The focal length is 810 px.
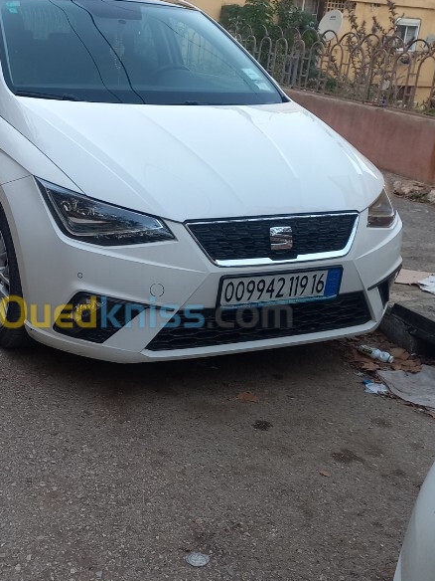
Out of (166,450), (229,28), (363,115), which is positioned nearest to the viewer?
(166,450)

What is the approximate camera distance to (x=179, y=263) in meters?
3.36

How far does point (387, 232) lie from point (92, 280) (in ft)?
4.95

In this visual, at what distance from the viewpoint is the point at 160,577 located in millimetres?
2616

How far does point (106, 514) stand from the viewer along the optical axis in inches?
114

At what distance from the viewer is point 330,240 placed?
3731 millimetres

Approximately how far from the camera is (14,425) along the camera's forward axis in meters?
3.41

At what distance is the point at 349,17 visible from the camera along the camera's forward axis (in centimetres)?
932

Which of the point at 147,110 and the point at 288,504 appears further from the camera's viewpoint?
the point at 147,110

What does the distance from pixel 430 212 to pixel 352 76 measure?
7.07 ft

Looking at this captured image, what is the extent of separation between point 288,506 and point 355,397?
1.10 m

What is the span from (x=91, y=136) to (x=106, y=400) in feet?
3.95

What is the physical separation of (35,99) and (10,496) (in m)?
1.99

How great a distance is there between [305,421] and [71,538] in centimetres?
139

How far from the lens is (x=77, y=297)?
3.42 metres

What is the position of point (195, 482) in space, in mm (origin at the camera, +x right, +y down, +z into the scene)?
(-89, 752, 3177)

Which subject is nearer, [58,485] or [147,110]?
[58,485]

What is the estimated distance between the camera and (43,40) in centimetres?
446

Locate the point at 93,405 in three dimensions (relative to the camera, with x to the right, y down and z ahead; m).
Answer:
(-0.56, 0.52, 3.65)

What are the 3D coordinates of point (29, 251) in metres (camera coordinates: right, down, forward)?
(-0.83, -0.17, 3.52)

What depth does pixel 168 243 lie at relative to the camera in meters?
3.36

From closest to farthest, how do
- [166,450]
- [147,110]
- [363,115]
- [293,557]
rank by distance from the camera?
[293,557] < [166,450] < [147,110] < [363,115]

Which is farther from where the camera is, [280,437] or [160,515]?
[280,437]
